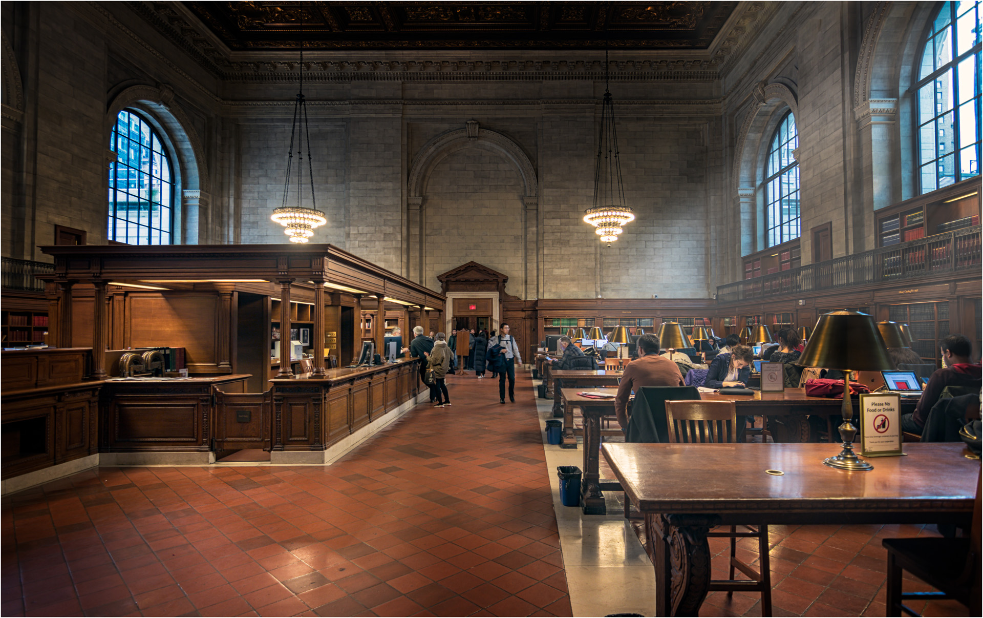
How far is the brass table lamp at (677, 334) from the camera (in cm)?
503.1
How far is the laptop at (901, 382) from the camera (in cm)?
459.4
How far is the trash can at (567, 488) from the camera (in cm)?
396.1
